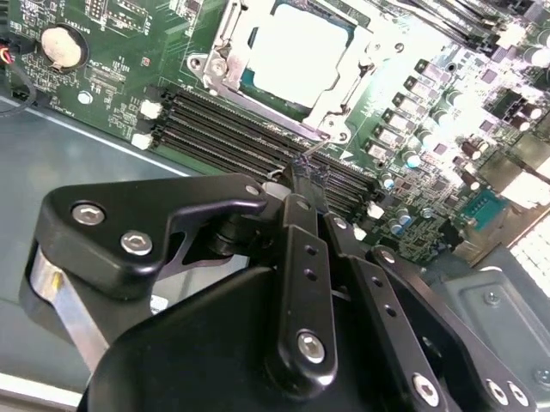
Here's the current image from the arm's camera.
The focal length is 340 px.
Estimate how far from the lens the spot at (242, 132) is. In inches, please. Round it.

8 in

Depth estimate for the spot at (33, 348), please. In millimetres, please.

98 mm

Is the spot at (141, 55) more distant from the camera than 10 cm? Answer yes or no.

yes

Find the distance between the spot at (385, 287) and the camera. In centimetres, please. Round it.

9 cm

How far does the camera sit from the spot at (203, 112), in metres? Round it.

0.20 m

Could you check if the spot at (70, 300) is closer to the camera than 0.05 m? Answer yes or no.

no

